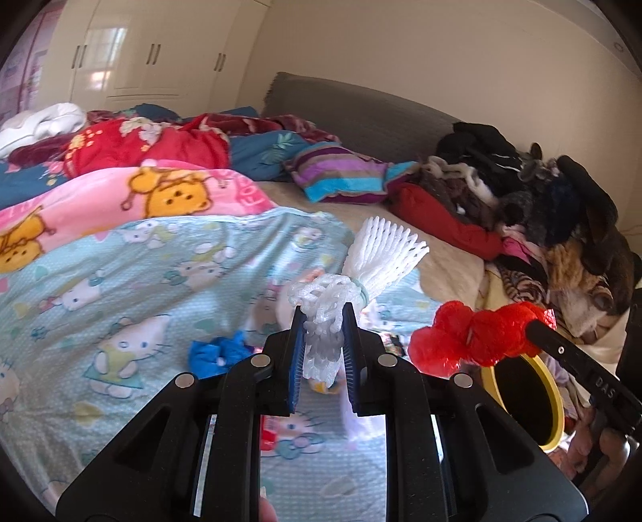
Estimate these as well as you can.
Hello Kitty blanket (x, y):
(120, 281)
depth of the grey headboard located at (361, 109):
59 inches.
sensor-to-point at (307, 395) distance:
9 inches.
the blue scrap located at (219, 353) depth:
9 inches.
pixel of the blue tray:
Not found.
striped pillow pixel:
(341, 173)
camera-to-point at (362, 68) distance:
62 inches.
